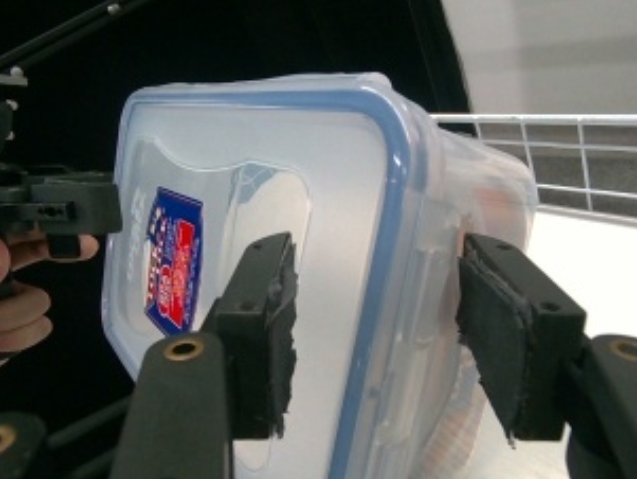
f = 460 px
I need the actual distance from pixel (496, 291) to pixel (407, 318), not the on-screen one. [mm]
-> 17 mm
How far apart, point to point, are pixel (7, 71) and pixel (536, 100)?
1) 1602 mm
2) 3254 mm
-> 1
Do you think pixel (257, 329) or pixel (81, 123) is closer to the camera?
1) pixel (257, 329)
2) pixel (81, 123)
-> 1
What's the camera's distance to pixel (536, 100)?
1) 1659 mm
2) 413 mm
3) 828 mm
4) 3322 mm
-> 1
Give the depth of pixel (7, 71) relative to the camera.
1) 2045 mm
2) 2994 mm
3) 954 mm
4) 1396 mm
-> 3
